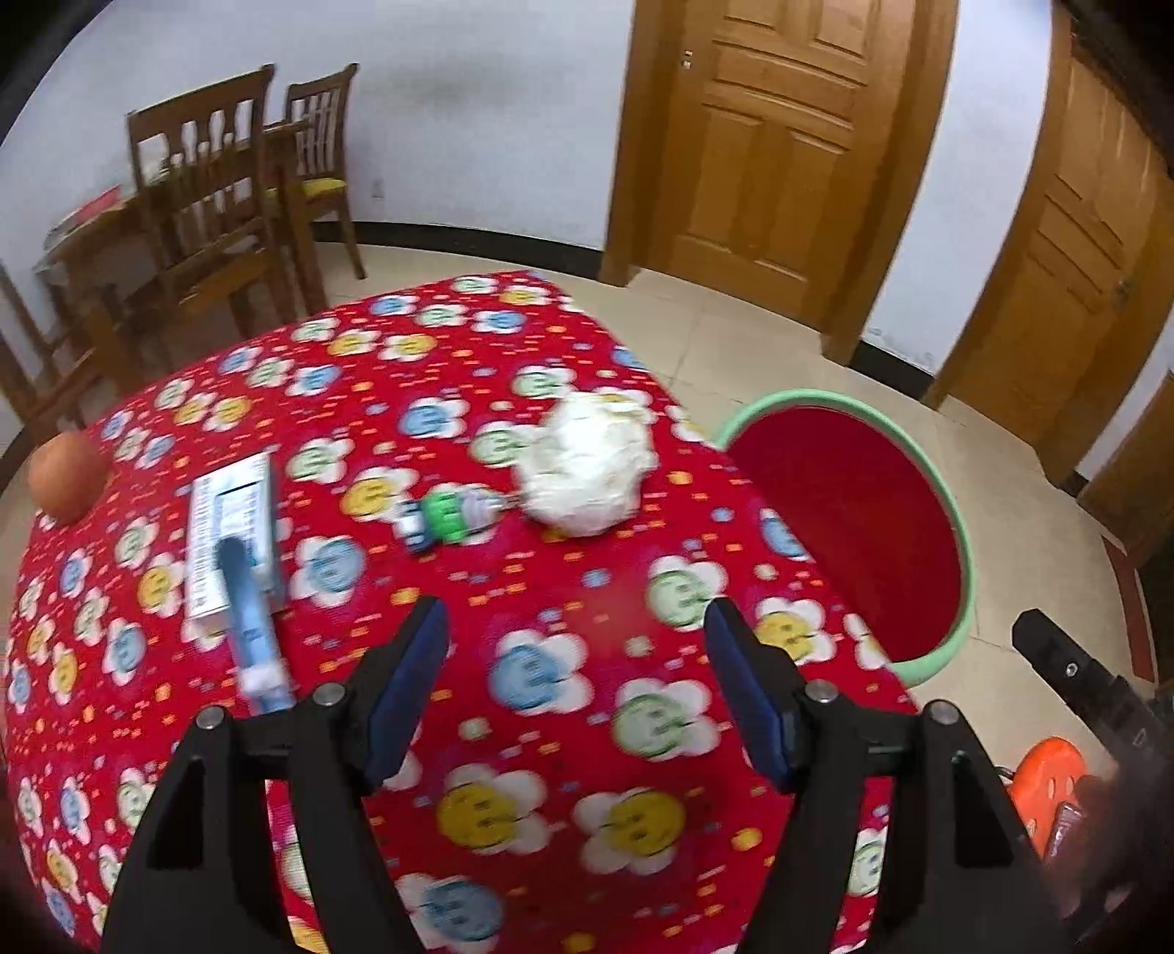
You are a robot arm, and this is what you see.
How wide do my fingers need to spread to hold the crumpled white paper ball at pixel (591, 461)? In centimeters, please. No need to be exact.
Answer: 7 cm.
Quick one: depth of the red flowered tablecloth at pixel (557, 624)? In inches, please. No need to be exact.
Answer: 7 in.
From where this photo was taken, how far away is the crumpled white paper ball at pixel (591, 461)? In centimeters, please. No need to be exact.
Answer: 18 cm.
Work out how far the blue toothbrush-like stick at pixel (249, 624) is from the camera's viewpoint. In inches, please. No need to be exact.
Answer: 5 in.
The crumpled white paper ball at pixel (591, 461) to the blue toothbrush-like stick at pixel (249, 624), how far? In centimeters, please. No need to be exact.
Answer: 16 cm.
